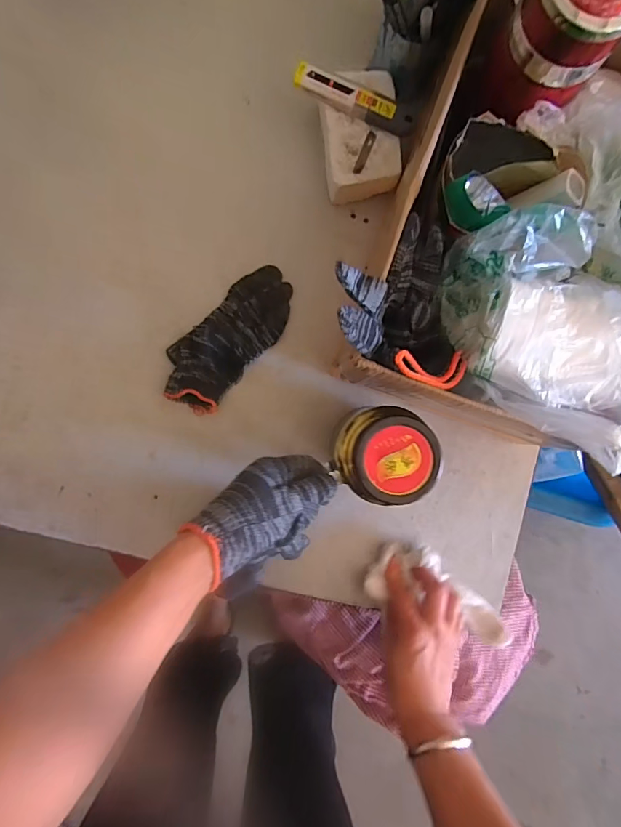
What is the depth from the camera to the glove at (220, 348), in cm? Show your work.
Edge pixels: (281, 272), (167, 398)
True size parallel to the image plane: about 18.1 cm
Size in the image = sqrt((281 - 167)^2 + (398 - 272)^2) = 170 px
Focal length: about 440 px
Distance from the camera = focal length * true size / size in the image = 440 * 18.1 / 170 = 46.8 cm
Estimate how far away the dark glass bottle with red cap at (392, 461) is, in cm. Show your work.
Edge pixels: (332, 455), (441, 455)
True size parallel to the image plane: about 9.5 cm
Size in the image = 441 - 332 = 109 px
Distance from the camera = focal length * true size / size in the image = 440 * 9.5 / 109 = 38.3 cm
